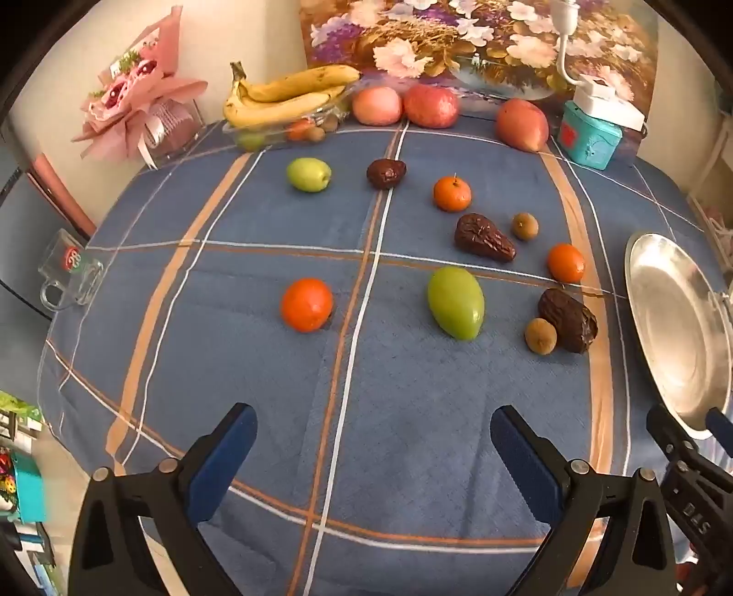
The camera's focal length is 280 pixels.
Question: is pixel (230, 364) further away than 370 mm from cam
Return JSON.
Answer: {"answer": false}

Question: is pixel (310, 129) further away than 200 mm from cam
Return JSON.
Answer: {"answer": true}

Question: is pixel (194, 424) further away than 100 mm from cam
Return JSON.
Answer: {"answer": true}

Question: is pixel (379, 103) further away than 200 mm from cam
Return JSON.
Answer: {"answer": true}

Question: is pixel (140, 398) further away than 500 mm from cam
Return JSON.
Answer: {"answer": false}

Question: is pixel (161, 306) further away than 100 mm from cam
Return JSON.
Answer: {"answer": true}

